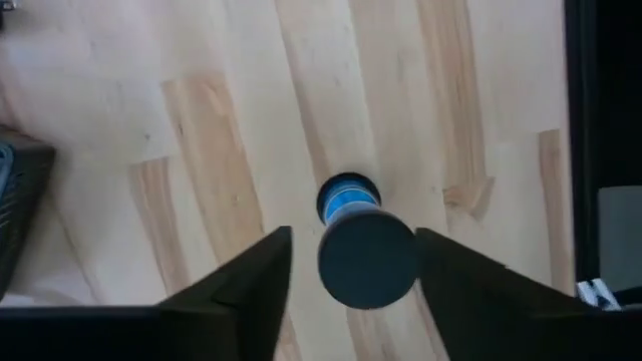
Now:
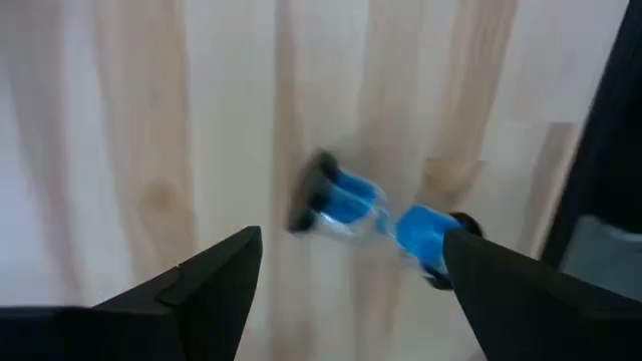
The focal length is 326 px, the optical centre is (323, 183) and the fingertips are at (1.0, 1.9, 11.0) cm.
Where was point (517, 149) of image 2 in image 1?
[517, 161]
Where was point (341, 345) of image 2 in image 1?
out of view
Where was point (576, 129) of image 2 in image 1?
[561, 132]
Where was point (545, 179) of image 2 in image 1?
[552, 176]
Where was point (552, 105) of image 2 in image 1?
[532, 119]
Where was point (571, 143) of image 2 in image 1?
[562, 143]
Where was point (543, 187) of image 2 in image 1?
[553, 182]
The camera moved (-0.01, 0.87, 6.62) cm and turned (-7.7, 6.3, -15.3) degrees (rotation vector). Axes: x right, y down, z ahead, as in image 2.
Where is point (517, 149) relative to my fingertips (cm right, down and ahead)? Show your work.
Match in image 1: (517, 161)
Lens distortion: small
Corrected for the turn = (517, 161) rotated by (7.7, -6.3, 15.3) degrees = (477, 165)
Shift in x = 477 - 517 = -40 px
Pixels from centre = 477 - 323 = 154 px
Depth = (focal length * move right - pixels from centre * move ahead) / shift = (326 * (-0.01) - 154 * 6.62) / (-40) = (-3.26 - 1019.48) / (-40) = -1022.74 / (-40) = 25.6 cm
Right of the camera = (x - centre x) * depth / focal length = (517 - 323) * 25.6 / 326 = 15.2 cm
Down from the camera = (y - centre y) * depth / focal length = (149 - 183) * 25.6 / 326 = -2.7 cm
From the fingertips = (right, down, depth) - fingertips = (15.2, -2.7, 25.6) - (1.0, 1.9, 11.0) = (14.2, -4.6, 14.6) cm
Is that point where the fingertips would close? no
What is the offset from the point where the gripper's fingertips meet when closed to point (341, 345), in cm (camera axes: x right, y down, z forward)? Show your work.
Match in image 1: out of view, so can't triangulate
Estimated depth: about 30.0 cm
Right of the camera = (x - centre x) * depth / focal length = (341 - 323) * 30.0 / 326 = 1.7 cm
Down from the camera = (y - centre y) * depth / focal length = (345 - 183) * 30.0 / 326 = 14.9 cm
From the fingertips = (right, down, depth) - fingertips = (1.7, 14.9, 30.0) - (1.0, 1.9, 11.0) = (0.7, 13.0, 19.0) cm
Is that point where the fingertips would close? no
